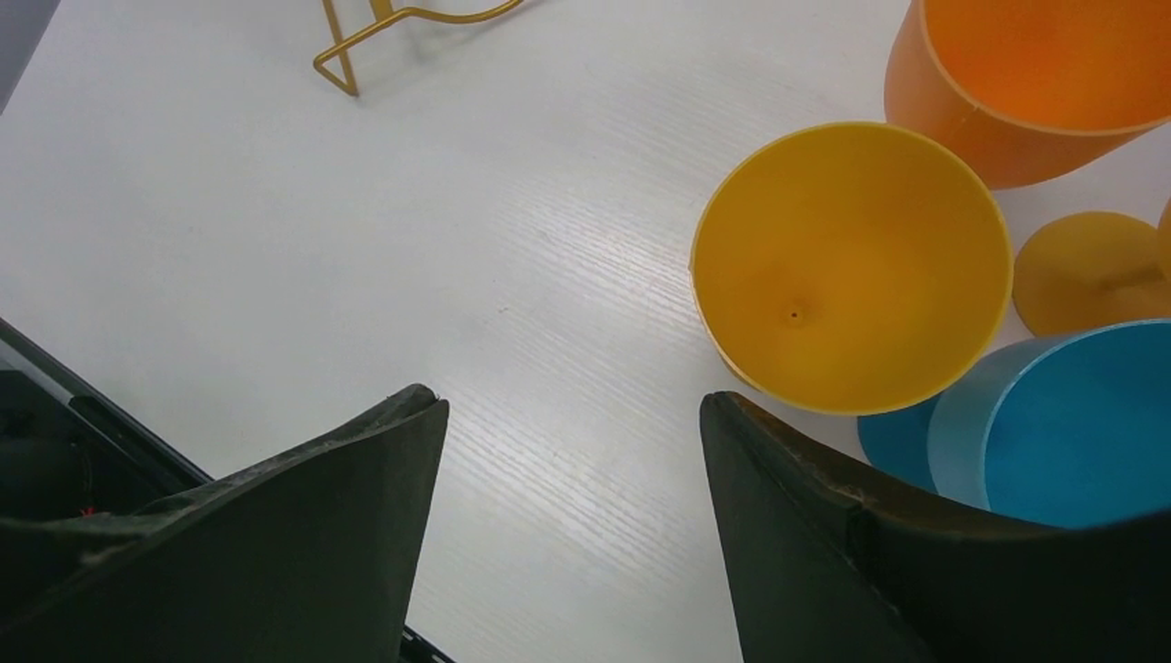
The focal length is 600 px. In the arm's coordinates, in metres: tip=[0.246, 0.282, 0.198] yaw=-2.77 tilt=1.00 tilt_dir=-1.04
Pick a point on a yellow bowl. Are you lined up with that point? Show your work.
Yellow bowl: at (851, 252)
Going straight down, the gripper lands at: (656, 398)
Gap right in the image ≈ 0.081 m
Gap up in the image ≈ 0.052 m
Image right, in the arm's axes = (cos(yaw), sin(yaw)) = (cos(-2.77), sin(-2.77)) = (-0.932, -0.363)
Image up, in the arm's axes = (-sin(yaw), cos(yaw)) = (0.363, -0.932)
Move = gap right × image right + gap up × image up = 0.081 × (-0.932, -0.363) + 0.052 × (0.363, -0.932) = (-0.057, -0.078) m
Target = tip + move = (0.246, 0.282) + (-0.057, -0.078) = (0.189, 0.204) m
Distance to move = √((-0.057)² + (-0.078)²) = 0.097 m
Lined up (within 0.02 m)? 0.097 ≥ 0.02, so no
